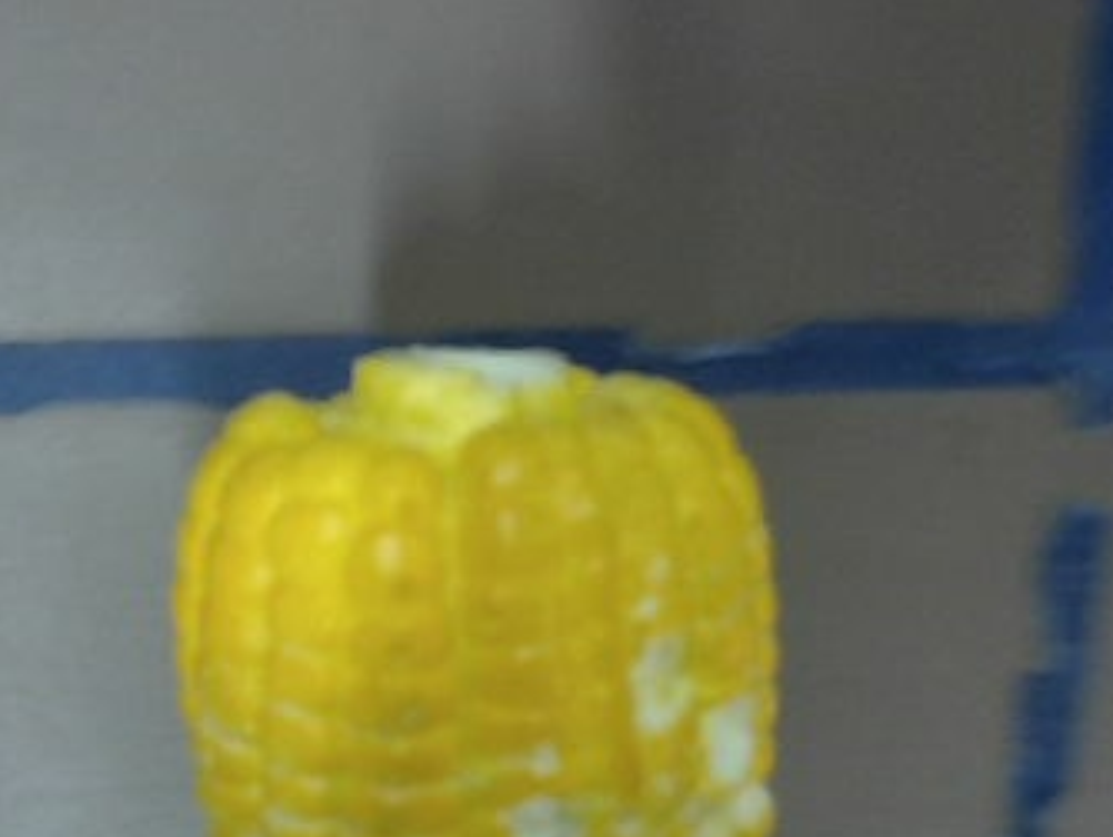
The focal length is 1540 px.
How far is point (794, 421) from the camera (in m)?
0.212
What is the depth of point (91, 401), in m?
0.210
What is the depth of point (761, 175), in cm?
20.3
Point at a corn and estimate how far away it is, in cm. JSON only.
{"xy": [474, 591], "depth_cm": 11.6}
